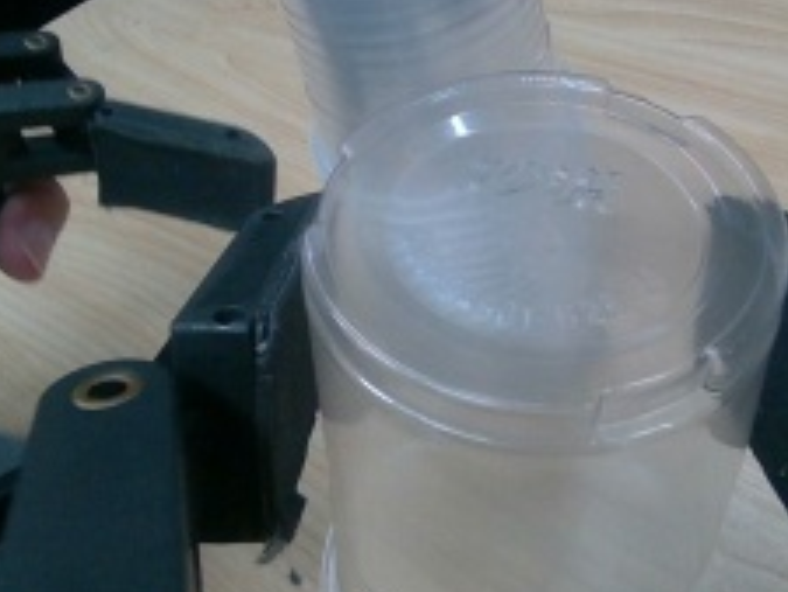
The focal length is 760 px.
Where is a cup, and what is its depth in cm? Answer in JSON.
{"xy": [551, 239], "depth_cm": 8.8}
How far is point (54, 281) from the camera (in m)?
0.323
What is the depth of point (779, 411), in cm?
8.7
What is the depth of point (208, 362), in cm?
7.4
